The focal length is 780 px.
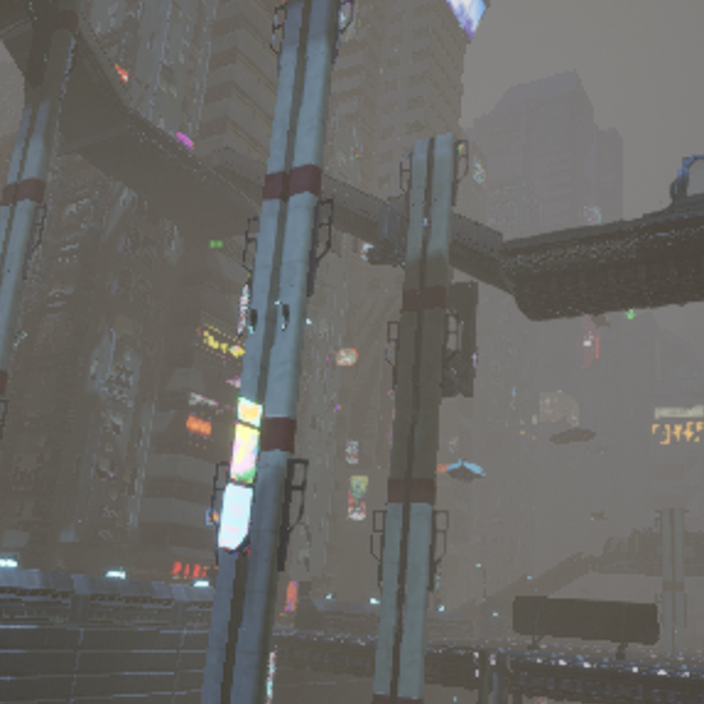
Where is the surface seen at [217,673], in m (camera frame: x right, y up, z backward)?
(-4.02, -9.74, -23.05)

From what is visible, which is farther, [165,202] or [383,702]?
[165,202]

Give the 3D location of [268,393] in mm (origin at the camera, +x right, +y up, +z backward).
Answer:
(-2645, -1469, -25497)

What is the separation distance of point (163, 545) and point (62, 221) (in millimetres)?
23692

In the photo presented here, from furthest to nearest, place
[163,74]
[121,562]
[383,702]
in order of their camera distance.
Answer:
[163,74], [121,562], [383,702]

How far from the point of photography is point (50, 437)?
4745cm

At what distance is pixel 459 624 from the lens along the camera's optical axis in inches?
2555

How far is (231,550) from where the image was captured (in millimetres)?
23070

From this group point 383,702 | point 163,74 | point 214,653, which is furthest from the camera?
point 163,74

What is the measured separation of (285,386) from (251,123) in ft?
138

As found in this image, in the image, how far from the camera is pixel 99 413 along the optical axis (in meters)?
48.7

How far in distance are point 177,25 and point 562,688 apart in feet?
166

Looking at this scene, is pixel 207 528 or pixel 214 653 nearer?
pixel 214 653

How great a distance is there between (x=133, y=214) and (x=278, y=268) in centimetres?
2827

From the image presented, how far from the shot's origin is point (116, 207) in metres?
53.6

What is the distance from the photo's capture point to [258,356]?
2621cm

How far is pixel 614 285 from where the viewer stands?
1363 inches

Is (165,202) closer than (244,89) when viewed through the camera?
Yes

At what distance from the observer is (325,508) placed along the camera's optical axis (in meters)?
70.8

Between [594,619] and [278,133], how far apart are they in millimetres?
29029

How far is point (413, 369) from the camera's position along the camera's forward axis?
116 feet

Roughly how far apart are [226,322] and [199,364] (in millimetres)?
4354

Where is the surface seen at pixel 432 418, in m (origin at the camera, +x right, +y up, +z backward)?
(3.63, -3.07, -34.39)
